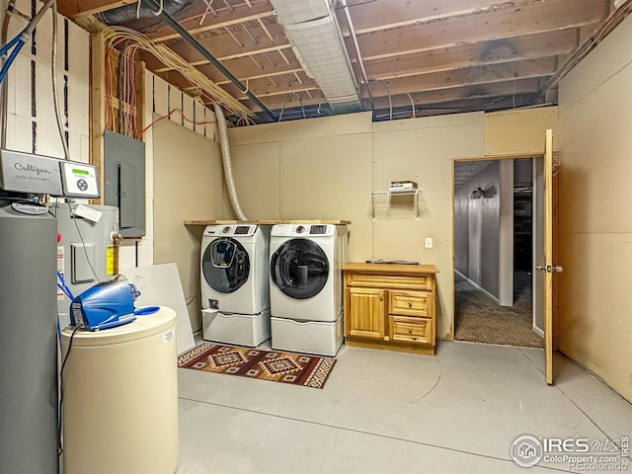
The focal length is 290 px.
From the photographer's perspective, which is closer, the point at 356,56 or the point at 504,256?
the point at 356,56

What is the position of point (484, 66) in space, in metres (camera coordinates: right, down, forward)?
(1.81, -1.83, 3.17)

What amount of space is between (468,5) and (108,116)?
297cm

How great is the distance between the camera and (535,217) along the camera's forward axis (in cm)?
354

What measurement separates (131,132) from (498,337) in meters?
4.43

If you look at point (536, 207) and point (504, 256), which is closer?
point (536, 207)

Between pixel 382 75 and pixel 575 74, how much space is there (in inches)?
69.4

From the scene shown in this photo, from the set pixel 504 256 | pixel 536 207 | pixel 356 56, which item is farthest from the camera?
pixel 504 256

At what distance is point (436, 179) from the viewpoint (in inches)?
134

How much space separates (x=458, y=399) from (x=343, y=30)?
3070 millimetres

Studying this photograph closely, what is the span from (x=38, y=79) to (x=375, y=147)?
10.1ft

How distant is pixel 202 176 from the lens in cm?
370

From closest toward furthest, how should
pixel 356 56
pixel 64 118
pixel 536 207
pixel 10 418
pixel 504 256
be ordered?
pixel 10 418 < pixel 64 118 < pixel 356 56 < pixel 536 207 < pixel 504 256

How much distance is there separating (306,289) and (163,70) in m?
2.68

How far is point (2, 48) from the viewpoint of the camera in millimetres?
1695

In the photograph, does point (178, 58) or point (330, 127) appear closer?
point (178, 58)

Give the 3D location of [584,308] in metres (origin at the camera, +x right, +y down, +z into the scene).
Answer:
(2.42, 0.65, 2.67)

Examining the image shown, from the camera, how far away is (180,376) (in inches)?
100

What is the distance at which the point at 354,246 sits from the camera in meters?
3.65

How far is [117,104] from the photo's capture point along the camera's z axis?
2596mm

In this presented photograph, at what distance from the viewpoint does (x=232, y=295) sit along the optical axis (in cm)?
315

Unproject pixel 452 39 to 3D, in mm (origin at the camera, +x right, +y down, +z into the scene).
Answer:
(1194, -1728, 2574)

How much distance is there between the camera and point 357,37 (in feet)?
8.89
